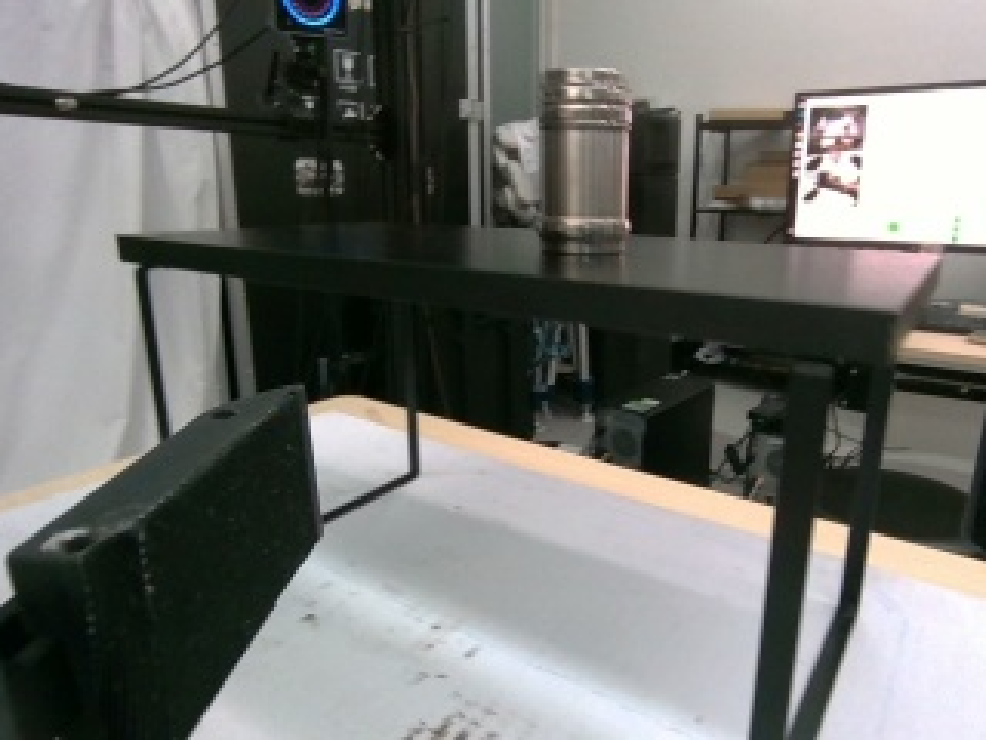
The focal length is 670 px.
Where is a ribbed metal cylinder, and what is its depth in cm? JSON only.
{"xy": [586, 118], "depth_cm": 28.6}
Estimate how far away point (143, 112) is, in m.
1.079
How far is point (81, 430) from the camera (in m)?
1.577
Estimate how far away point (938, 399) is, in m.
1.631
